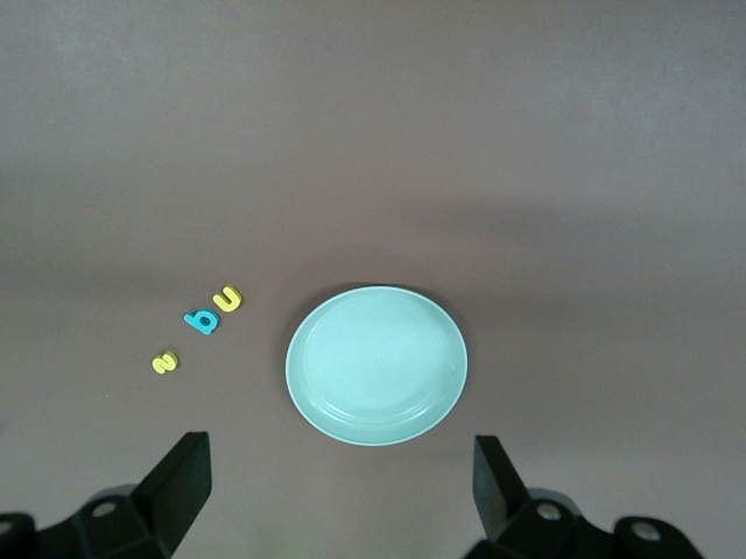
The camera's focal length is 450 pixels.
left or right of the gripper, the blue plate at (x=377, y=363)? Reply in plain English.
My answer: right.
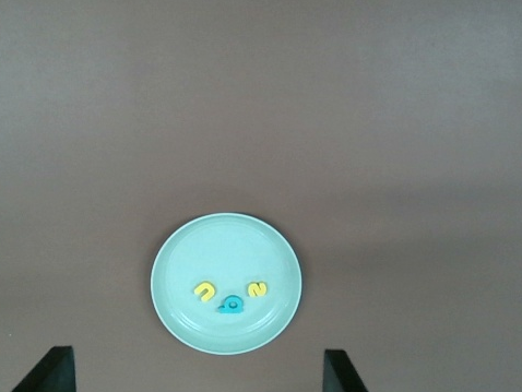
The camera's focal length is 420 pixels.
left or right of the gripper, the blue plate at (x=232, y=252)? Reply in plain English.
My answer: right.
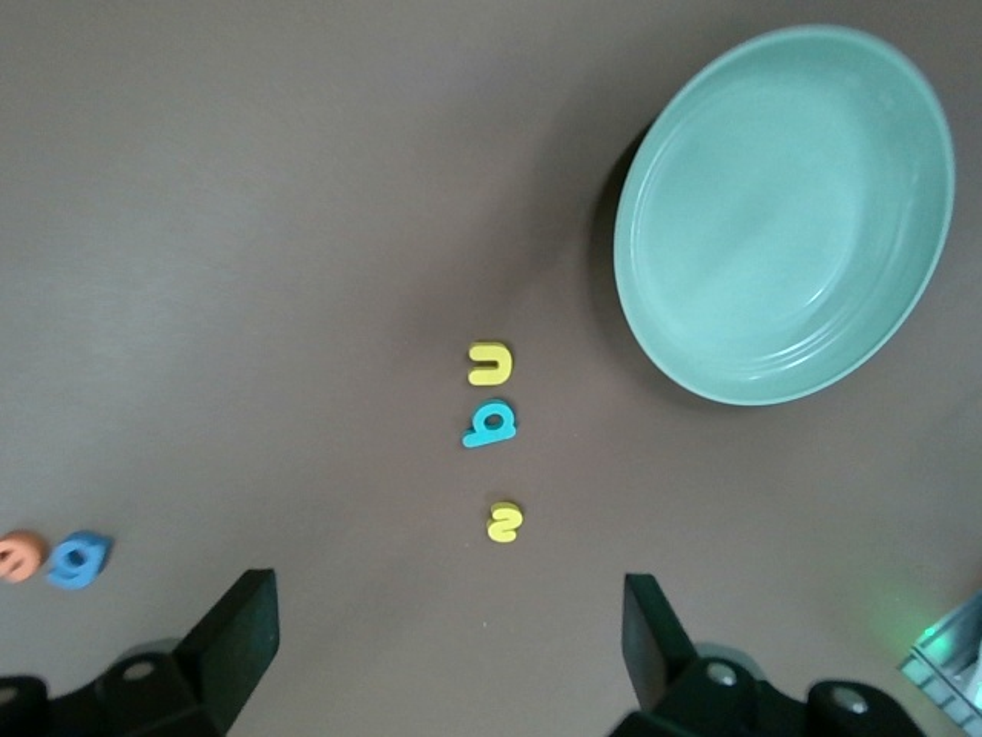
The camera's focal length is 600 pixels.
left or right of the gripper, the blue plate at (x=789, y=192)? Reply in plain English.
My answer: right.
